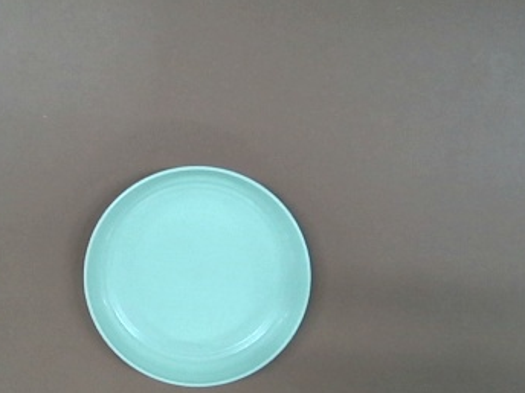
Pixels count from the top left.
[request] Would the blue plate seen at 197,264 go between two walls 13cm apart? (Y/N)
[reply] N
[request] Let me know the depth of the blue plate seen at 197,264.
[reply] Roughly 53.2cm from the viewpoint.
